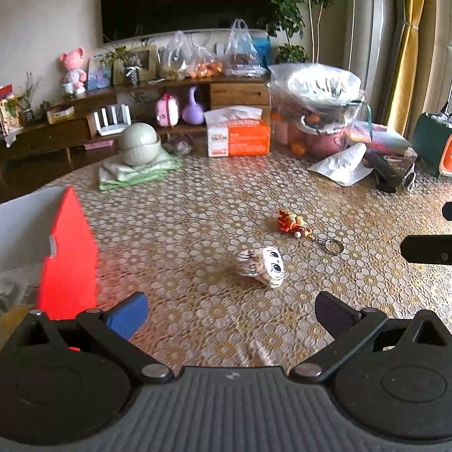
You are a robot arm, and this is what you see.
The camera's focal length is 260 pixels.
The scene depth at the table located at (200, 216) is 0.39 m.
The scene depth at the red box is 0.22 m.
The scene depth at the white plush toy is 0.28 m.
